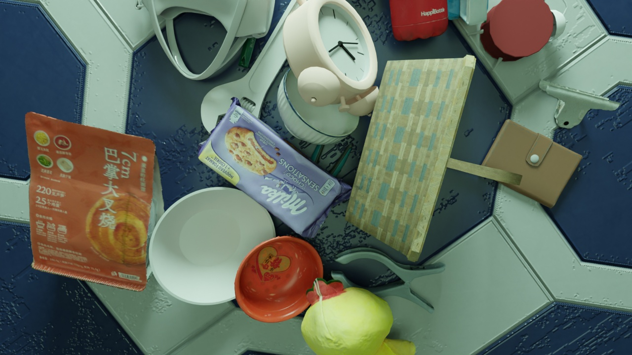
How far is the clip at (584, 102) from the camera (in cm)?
63.5
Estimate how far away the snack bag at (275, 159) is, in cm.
62.1
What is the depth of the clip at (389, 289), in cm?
66.3
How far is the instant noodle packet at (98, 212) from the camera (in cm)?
59.1
